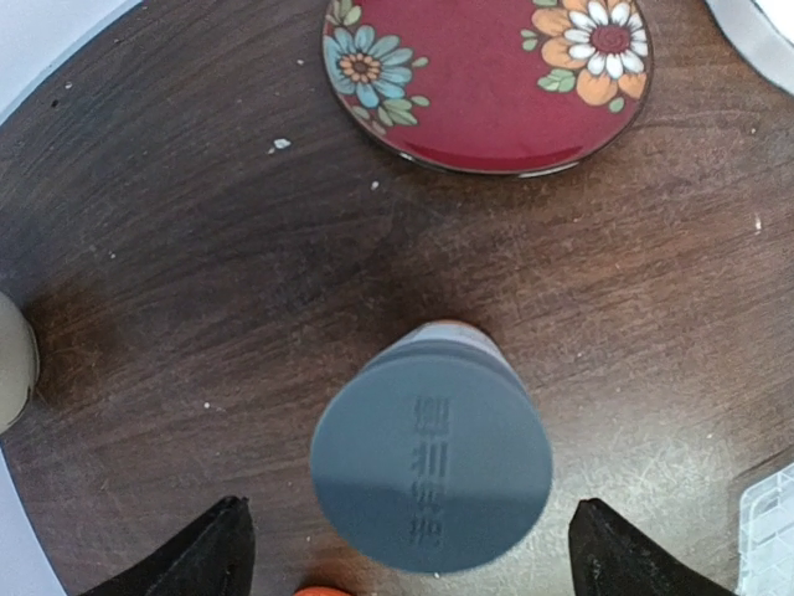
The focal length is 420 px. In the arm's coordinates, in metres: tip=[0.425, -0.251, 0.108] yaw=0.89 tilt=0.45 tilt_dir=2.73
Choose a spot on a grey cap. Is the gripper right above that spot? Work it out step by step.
Grey cap: pixel (431, 463)
Going straight down, the gripper lands at: (412, 527)
Error right in the picture ~ 0.005 m
Error up in the picture ~ 0.022 m
Picture right, in the arm's axes = (cos(yaw), sin(yaw)) = (cos(0.89), sin(0.89)) = (0.629, 0.777)
Picture up, in the arm's axes = (-sin(yaw), cos(yaw)) = (-0.777, 0.629)
Move = error right * picture right + error up * picture up = 0.005 * (0.629, 0.777) + 0.022 * (-0.777, 0.629) = (-0.014, 0.018) m
Target = tip + move = (0.425, -0.251) + (-0.014, 0.018) = (0.411, -0.233) m
Distance to move = sqrt((-0.014)**2 + 0.018**2) = 0.023 m
Lined up (within 0.02 m)? 0.023 >= 0.02, so no
